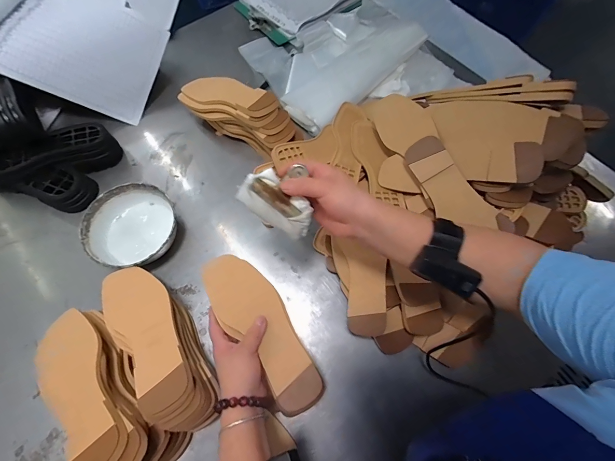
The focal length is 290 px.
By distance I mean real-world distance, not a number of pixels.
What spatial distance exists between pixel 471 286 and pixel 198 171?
0.53m

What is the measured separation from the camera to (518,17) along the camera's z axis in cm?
109.9

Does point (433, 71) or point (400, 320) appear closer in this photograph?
point (400, 320)

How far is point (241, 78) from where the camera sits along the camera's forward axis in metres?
0.70

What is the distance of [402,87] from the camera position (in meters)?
0.67

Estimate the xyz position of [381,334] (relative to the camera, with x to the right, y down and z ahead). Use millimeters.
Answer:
(124, 174, 489)

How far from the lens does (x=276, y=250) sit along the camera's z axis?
562 millimetres

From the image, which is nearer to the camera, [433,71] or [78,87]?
[78,87]

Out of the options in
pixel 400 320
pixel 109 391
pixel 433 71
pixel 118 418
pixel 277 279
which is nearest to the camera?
pixel 118 418

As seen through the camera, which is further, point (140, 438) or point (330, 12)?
point (330, 12)

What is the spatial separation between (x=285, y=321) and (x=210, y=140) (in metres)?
0.43

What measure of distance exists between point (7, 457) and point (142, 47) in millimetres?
727

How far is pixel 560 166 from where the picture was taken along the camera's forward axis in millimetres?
436

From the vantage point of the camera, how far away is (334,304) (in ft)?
1.73

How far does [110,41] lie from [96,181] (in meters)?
0.27

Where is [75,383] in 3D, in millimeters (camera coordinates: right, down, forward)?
(-297, 196, 377)

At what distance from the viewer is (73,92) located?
1.897 ft

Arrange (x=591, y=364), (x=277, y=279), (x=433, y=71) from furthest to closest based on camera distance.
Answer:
(x=433, y=71)
(x=277, y=279)
(x=591, y=364)

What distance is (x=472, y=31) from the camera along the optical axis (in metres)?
0.85

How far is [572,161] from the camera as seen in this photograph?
421 mm

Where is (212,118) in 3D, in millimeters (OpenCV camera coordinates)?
(-190, -225, 589)

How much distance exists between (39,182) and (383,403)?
2.316 feet

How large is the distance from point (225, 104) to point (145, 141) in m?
0.21
